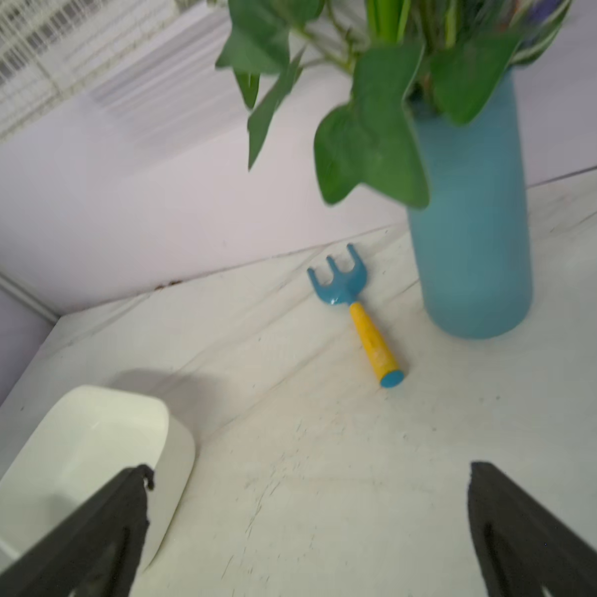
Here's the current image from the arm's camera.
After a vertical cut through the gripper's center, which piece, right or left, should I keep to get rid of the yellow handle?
left
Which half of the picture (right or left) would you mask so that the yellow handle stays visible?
left
